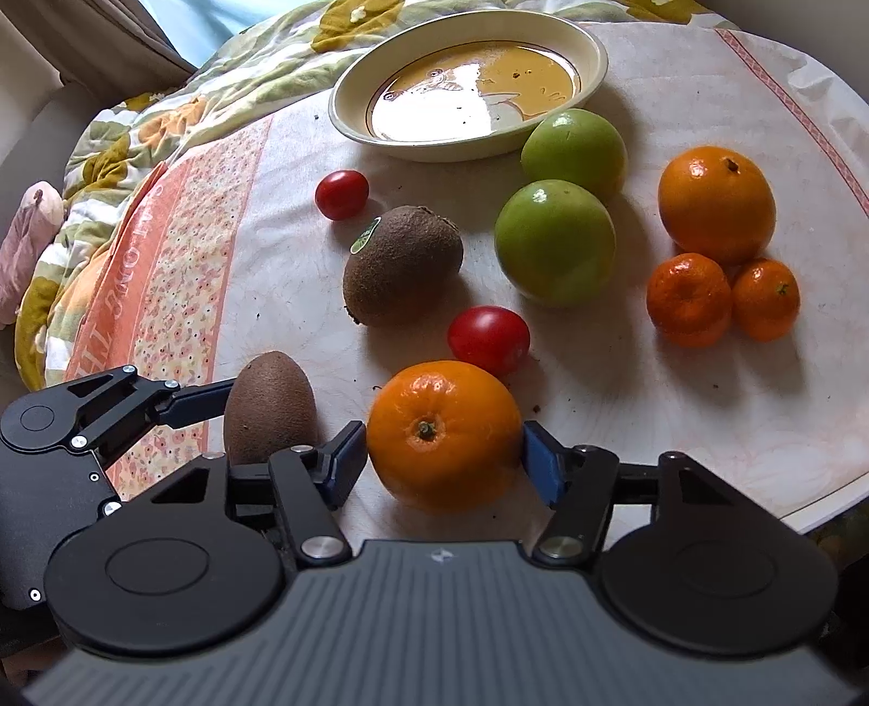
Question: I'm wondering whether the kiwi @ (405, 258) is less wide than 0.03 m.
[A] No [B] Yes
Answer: [A]

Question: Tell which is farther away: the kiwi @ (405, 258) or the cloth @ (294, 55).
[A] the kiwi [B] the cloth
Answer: [B]

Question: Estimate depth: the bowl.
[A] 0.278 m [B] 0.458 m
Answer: [A]

